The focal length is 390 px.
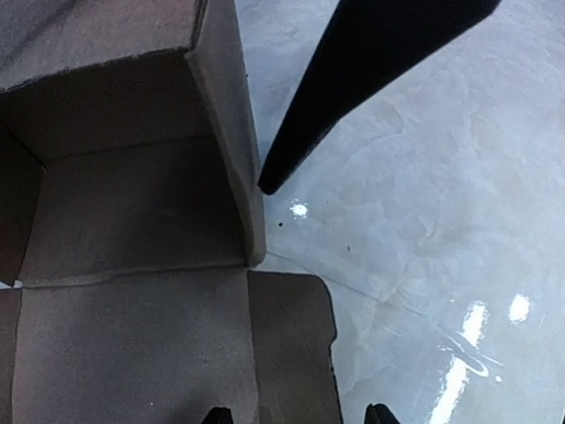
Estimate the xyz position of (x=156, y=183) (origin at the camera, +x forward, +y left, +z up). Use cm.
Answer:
(16.0, 5.4, 1.2)

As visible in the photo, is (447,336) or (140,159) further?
(140,159)

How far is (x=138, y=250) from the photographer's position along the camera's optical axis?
14.4 cm

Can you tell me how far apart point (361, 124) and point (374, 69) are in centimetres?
11.9

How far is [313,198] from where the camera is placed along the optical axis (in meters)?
0.160

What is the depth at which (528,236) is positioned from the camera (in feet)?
0.488

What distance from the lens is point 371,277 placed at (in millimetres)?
142

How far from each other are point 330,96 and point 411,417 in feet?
0.354

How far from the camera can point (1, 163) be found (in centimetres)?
12.6

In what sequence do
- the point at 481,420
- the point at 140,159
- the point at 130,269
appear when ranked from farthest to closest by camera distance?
the point at 140,159 > the point at 130,269 > the point at 481,420

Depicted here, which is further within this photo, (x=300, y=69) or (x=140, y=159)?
(x=300, y=69)

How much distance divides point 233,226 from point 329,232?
0.125 feet

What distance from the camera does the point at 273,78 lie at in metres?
0.199

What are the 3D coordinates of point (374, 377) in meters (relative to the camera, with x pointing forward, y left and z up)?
(0.123, -0.032, -0.057)

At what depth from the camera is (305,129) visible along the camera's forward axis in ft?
0.269

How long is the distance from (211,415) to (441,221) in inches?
4.67

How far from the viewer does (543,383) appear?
0.116m

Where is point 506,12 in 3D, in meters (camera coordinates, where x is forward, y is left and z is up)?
(0.249, -0.179, 0.164)

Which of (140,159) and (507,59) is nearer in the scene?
(140,159)

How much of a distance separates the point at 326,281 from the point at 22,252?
0.422 feet

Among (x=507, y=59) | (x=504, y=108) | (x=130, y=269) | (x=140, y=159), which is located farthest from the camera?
(x=507, y=59)

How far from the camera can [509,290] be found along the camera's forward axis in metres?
0.137
